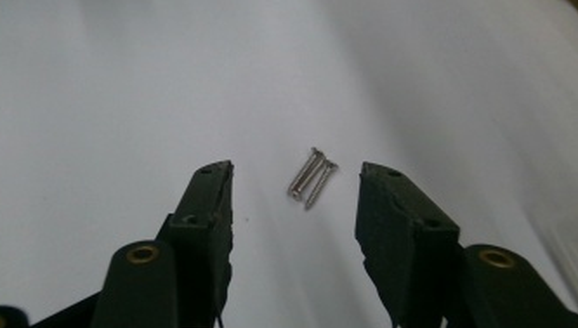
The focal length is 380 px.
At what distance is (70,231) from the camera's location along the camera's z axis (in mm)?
167

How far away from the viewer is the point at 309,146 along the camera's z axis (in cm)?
18.3

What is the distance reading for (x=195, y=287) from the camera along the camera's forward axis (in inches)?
2.84

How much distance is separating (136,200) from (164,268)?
0.395ft

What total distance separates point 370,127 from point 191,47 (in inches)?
4.16

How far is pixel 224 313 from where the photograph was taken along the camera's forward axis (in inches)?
6.11

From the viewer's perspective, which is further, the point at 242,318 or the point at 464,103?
the point at 464,103

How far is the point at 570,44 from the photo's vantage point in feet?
0.665

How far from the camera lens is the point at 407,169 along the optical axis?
179 millimetres

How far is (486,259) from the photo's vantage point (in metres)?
0.069

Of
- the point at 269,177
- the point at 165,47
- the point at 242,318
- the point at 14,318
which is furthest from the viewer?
the point at 165,47

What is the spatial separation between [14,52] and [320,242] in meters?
0.201

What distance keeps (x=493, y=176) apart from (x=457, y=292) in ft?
0.408

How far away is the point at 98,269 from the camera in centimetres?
16.1

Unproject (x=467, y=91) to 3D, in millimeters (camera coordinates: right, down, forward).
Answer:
(88, -36, 193)

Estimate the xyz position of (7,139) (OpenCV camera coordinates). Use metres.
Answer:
(-0.146, -0.013, 0.184)

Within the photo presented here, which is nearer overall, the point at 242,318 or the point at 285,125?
the point at 242,318

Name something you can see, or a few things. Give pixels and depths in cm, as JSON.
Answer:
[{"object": "screws", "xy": [308, 176], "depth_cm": 17.7}]
